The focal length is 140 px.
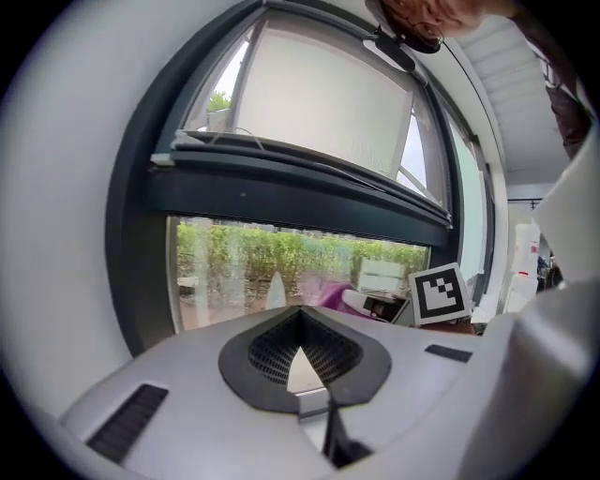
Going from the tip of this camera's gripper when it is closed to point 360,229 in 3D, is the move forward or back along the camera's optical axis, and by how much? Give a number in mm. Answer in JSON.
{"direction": "forward", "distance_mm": 143}

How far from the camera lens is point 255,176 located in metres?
0.188

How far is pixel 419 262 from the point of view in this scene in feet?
1.528

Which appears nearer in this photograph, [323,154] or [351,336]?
[351,336]

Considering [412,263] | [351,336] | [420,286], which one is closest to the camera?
[351,336]

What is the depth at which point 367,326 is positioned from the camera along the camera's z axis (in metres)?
0.070

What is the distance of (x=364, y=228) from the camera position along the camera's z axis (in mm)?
256

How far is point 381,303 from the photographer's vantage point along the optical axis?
177 mm

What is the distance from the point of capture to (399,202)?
25.6 cm

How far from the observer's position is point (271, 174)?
18.9 cm

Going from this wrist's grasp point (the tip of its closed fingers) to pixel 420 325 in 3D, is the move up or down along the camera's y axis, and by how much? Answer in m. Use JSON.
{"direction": "down", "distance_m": 0.043}

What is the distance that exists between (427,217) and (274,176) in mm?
392

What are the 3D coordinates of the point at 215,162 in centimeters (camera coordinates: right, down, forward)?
(-11.1, -10.0, 15.8)

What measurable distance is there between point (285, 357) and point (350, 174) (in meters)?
0.258

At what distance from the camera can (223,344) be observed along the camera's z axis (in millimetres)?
54

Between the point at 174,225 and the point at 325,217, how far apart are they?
0.970 feet

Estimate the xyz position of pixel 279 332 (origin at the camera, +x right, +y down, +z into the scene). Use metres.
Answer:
(-0.012, 0.060, 0.080)

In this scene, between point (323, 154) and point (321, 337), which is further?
point (323, 154)

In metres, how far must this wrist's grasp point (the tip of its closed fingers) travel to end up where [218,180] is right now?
0.193

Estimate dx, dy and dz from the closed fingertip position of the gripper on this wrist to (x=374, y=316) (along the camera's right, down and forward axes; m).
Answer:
(0.103, 0.062, 0.069)

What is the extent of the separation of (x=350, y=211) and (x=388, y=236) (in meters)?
0.120

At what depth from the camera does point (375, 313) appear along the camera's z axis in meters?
0.179

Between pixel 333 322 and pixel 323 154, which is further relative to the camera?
pixel 323 154

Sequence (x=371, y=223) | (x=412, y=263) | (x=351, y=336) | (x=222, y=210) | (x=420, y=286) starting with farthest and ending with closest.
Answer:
1. (x=412, y=263)
2. (x=371, y=223)
3. (x=222, y=210)
4. (x=420, y=286)
5. (x=351, y=336)

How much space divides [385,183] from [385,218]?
7.3 cm

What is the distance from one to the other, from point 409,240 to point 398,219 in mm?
72

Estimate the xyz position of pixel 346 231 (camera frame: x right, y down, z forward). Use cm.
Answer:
(8.4, -1.3, 24.5)
